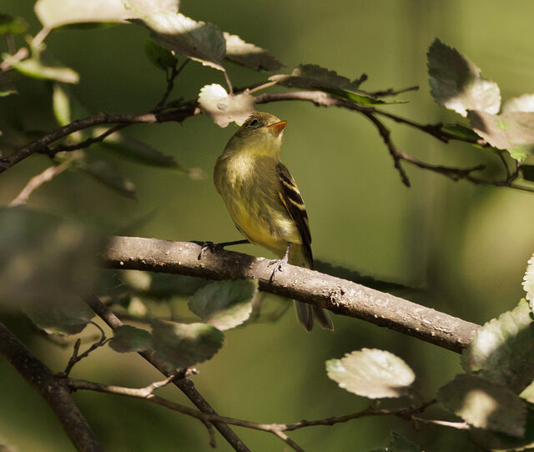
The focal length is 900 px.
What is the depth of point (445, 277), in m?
0.72
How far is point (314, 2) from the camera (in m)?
0.73
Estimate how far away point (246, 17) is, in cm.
71.3
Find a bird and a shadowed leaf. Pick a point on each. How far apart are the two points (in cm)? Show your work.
Bird: at (267, 200), depth ≈ 59.2 cm
Shadowed leaf: at (327, 84), depth ≈ 42.7 cm
Difference across the image ≈ 5.8 cm
Depth difference = 59.2 - 42.7 = 16.5 cm
Distance = sqrt(difference across the image^2 + depth difference^2) = sqrt(5.8^2 + 16.5^2) = 17.5 cm
